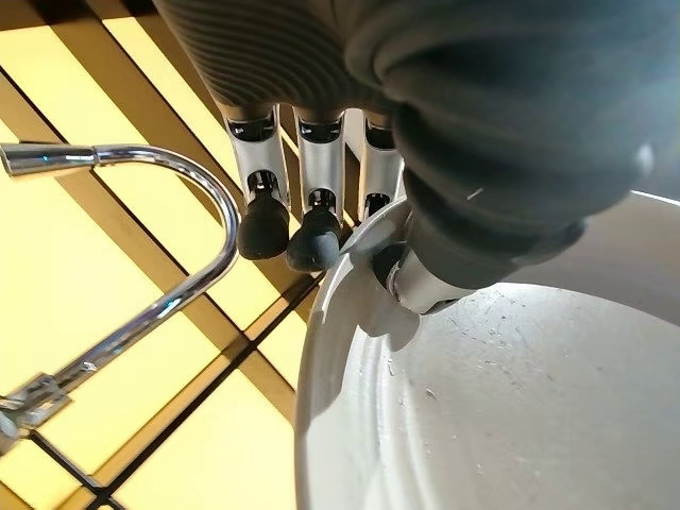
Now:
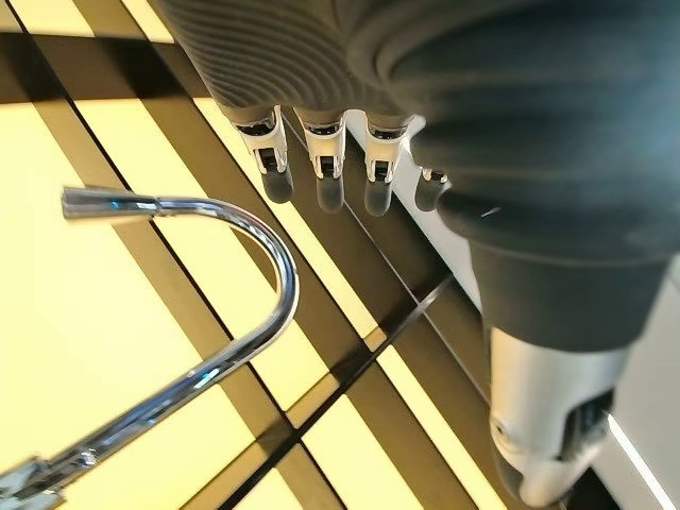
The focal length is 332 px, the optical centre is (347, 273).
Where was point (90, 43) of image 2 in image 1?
out of view
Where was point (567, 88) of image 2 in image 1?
on the gripper
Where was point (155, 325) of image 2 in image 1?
[112, 265]
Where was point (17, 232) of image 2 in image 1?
out of view
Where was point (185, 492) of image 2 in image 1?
[166, 395]
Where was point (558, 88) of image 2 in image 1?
on the gripper
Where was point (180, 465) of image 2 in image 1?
[158, 376]
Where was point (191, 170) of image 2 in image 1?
[116, 103]
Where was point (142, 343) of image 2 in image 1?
[104, 282]
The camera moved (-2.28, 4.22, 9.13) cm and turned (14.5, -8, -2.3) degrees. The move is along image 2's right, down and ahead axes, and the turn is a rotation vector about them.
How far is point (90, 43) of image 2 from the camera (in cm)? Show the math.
Same point in image 1: out of view, so can't triangulate
Estimated depth ≈ 55.4 cm
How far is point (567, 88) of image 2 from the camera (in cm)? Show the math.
Same point in image 1: it moves with the camera, so can't triangulate
Estimated depth ≈ 4.6 cm
